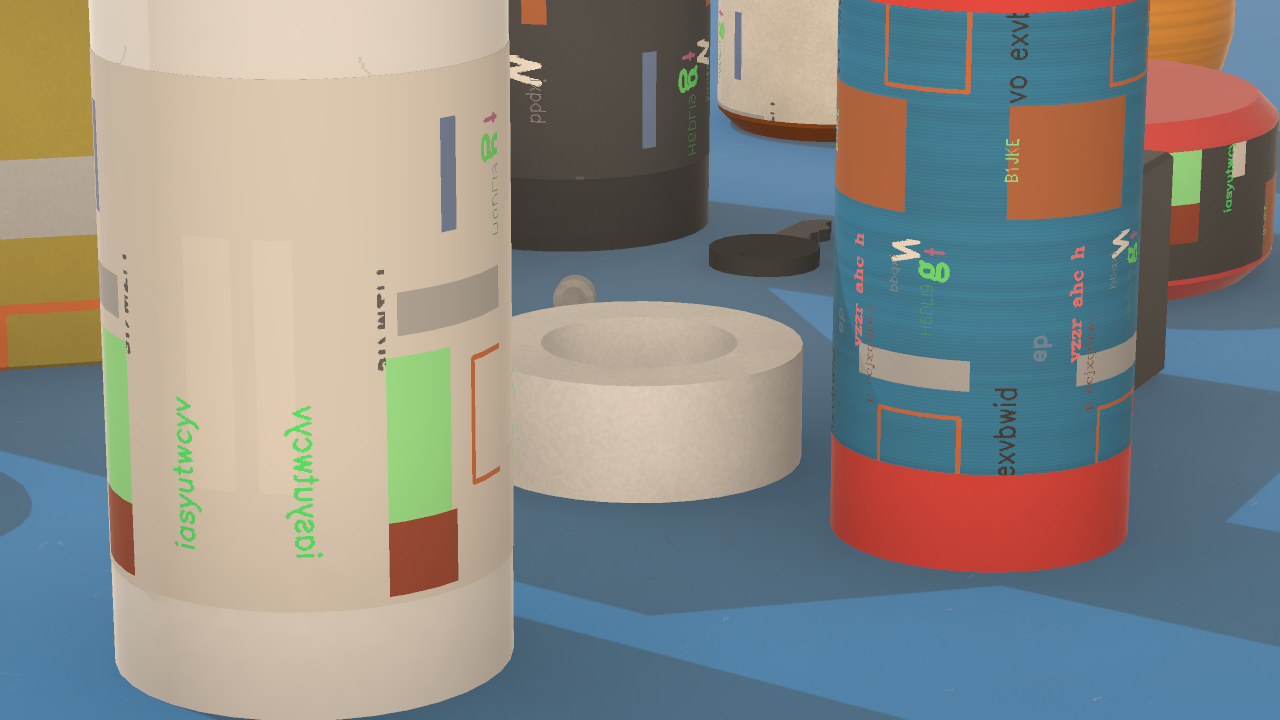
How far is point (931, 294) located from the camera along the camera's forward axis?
0.502 metres

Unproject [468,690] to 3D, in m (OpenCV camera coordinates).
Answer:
(-0.023, 0.044, 0.464)

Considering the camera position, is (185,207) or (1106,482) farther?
(1106,482)

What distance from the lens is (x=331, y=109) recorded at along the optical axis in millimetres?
432

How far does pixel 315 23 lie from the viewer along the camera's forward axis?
1.408ft

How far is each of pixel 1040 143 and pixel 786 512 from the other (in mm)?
78

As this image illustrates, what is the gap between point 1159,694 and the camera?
0.463 m

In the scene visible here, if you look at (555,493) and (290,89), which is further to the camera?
(555,493)

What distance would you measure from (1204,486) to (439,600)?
0.151m

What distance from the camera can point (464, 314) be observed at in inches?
17.71

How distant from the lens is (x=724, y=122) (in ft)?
2.730

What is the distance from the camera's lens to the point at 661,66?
0.702m

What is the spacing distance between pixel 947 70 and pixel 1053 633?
0.266 feet

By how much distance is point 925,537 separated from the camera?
0.512 metres

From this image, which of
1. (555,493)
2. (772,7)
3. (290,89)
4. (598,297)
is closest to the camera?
(290,89)

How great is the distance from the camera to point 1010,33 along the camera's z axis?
490 mm

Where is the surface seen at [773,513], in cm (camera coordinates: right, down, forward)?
(2.1, 2.4, 53.8)

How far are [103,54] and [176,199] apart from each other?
0.022 m

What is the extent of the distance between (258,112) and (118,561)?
0.229ft

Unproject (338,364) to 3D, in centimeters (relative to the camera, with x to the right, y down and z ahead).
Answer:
(-3.8, 0.1, 44.1)

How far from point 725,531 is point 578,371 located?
1.47 inches

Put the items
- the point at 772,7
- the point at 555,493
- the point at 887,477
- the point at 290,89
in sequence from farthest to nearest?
the point at 772,7 → the point at 555,493 → the point at 887,477 → the point at 290,89
